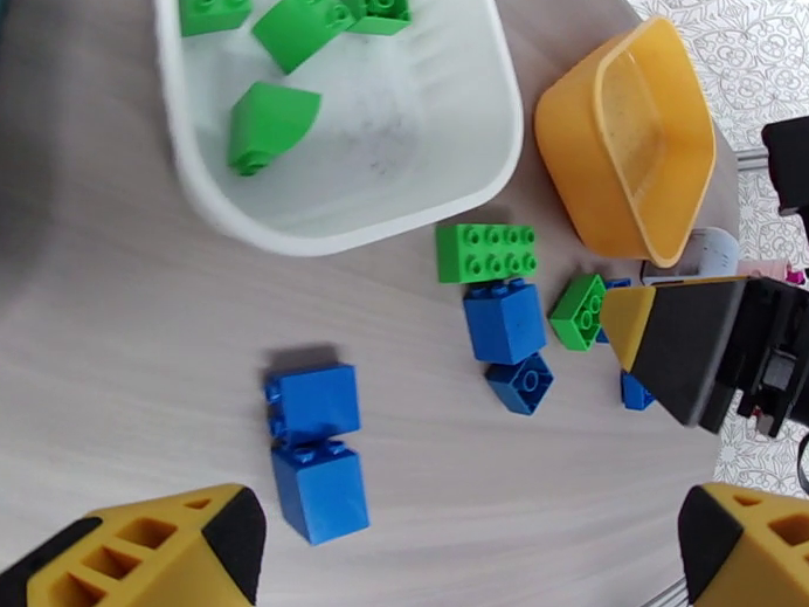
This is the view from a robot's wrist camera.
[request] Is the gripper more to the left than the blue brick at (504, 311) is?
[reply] Yes.
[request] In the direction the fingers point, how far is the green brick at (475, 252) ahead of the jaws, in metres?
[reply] 0.197m.
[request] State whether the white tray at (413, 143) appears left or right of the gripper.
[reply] Left.
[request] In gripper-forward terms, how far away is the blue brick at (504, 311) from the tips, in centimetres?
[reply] 17.9cm.
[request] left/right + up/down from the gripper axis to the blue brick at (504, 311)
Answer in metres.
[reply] Right by 0.026m, then down by 0.051m.
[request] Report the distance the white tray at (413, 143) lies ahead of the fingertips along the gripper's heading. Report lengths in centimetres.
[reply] 21.3cm.
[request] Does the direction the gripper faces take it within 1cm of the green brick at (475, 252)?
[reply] No.
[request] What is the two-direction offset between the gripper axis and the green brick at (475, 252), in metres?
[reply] Right by 0.010m, then down by 0.023m.
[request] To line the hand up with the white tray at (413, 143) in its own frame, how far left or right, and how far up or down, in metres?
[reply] Left by 0.024m, then up by 0.035m.
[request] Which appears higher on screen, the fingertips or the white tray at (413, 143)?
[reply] The white tray at (413, 143).
